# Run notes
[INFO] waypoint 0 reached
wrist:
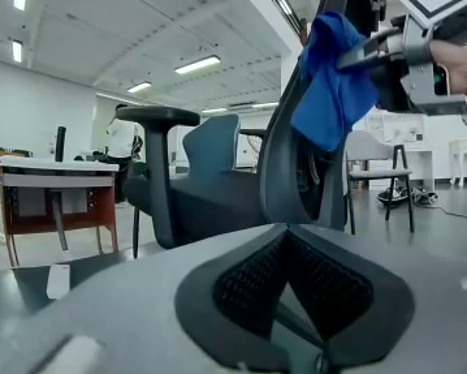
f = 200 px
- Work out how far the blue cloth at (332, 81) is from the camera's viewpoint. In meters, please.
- 0.23 m
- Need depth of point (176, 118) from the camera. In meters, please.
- 0.33 m
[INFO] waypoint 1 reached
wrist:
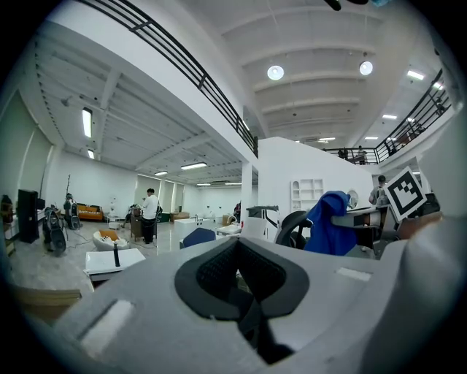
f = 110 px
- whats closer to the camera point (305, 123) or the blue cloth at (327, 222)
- The blue cloth at (327, 222)
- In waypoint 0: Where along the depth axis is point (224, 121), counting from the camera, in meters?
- 1.22 m
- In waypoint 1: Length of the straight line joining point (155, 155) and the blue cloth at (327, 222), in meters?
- 4.60 m
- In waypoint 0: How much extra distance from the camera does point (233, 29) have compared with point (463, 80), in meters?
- 2.46 m
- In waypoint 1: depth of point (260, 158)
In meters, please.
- 4.10 m
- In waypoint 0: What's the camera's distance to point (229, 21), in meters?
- 2.36 m
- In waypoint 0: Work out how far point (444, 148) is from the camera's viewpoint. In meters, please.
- 2.05 m
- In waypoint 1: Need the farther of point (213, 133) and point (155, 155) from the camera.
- Point (155, 155)
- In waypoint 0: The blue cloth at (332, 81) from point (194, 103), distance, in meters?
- 6.76 m
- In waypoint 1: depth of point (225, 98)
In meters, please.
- 2.41 m
